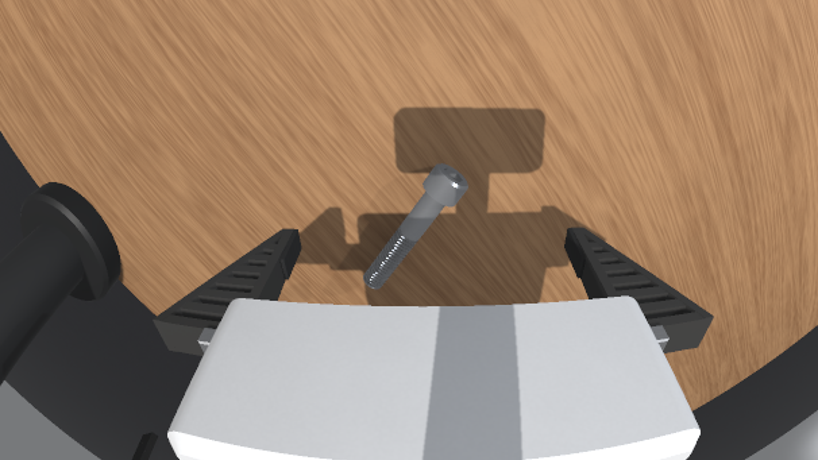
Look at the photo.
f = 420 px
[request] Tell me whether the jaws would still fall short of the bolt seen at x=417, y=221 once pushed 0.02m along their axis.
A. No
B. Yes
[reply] B
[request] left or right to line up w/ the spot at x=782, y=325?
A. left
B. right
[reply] B
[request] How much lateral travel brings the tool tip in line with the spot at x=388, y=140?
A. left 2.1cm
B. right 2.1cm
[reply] A
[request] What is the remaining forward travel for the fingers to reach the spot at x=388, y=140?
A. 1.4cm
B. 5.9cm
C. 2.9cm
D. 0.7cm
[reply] B
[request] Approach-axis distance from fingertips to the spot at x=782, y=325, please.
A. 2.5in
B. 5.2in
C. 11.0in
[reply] A
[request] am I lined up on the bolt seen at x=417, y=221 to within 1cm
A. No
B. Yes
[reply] A
